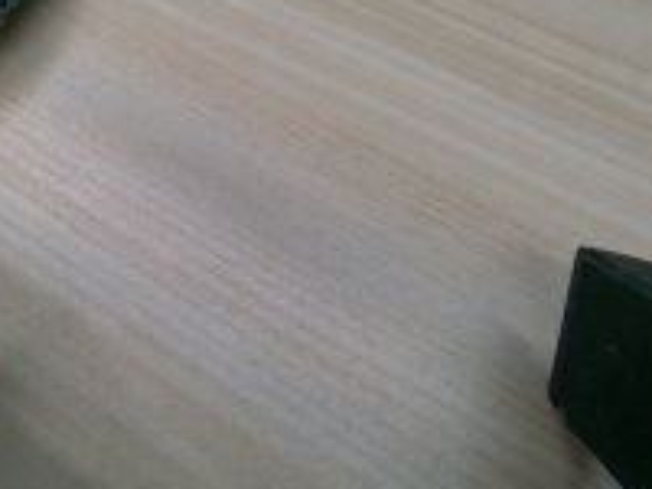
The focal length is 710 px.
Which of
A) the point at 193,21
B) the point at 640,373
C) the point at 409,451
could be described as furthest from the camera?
the point at 193,21

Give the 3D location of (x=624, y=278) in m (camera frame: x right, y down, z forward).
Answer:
(0.031, 0.004, 0.083)

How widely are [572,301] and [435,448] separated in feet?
0.094

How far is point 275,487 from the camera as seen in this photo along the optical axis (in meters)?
0.097

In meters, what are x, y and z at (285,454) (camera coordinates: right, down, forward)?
(-0.006, 0.029, 0.099)

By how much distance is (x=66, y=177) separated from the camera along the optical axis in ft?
0.368

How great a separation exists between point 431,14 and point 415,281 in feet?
0.188

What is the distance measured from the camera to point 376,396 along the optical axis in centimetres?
10.5

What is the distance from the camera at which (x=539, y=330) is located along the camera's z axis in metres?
0.115

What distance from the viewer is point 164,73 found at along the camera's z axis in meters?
0.125

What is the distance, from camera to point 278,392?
0.103 m

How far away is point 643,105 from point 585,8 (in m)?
0.024

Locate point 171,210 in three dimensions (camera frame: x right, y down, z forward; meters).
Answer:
(-0.025, -0.006, 0.113)

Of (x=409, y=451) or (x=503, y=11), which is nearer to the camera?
(x=409, y=451)

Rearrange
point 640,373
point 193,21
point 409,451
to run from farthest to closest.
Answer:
1. point 193,21
2. point 409,451
3. point 640,373

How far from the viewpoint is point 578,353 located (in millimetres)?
91

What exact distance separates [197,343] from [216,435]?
0.014 m

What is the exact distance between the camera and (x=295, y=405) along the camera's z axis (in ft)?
0.336

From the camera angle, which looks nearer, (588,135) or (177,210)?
(177,210)

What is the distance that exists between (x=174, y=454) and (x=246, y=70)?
0.227 ft

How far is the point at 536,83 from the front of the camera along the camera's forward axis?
0.138m
